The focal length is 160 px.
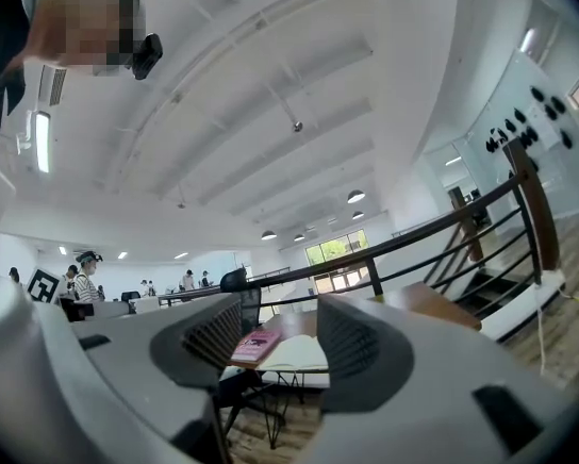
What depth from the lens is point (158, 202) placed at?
3.652 metres

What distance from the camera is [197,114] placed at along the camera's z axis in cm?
200.4

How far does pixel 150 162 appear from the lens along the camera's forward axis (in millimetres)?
2444

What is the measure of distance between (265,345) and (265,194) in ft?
16.610

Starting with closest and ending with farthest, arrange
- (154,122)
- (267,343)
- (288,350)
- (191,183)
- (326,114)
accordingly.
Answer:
1. (288,350)
2. (267,343)
3. (154,122)
4. (326,114)
5. (191,183)

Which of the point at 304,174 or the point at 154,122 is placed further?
the point at 304,174

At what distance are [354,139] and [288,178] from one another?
2.272 meters

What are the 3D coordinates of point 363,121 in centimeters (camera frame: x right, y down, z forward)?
(187.2, -265.4, 325.5)

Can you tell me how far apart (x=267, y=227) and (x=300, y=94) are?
4.984m

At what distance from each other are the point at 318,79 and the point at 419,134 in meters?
1.853

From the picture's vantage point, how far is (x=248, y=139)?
302.2cm

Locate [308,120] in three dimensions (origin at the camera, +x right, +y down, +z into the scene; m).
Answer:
(0.433, -2.366, 2.966)

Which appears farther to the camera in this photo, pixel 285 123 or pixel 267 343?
pixel 285 123

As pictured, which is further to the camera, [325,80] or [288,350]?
[325,80]

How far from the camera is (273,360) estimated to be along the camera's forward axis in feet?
1.678

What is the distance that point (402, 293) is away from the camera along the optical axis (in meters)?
0.764

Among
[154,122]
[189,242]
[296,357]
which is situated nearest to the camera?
[296,357]

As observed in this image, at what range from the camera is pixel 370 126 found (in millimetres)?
3443

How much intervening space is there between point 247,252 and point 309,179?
342.1 centimetres

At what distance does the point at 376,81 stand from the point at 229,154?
11.244 ft

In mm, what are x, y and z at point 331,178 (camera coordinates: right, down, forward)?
(1459, -1819, 5238)

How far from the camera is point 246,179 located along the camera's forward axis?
4.100 meters

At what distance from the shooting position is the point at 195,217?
4771 mm
